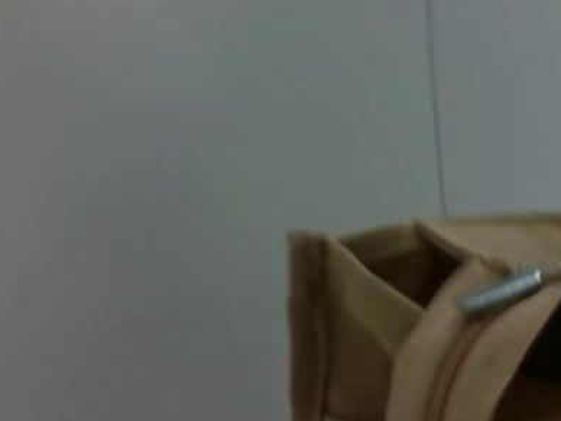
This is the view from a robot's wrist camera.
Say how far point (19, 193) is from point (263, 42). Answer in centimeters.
17.8 centimeters.

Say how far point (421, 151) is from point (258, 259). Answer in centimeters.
16.7 centimeters.

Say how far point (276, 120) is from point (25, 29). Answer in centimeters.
16.4 centimeters.

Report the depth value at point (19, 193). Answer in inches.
16.5 inches.

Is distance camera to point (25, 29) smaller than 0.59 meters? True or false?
True.

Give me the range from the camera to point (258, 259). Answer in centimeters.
51.5 centimeters.

